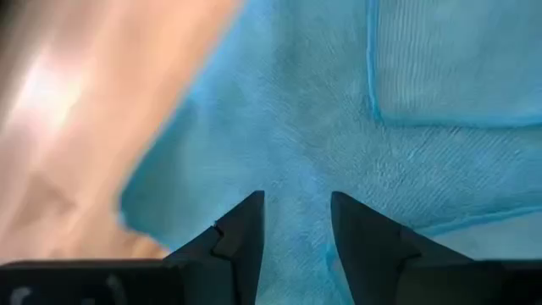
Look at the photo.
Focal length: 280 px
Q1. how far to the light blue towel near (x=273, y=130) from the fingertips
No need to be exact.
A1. 2 inches, roughly.

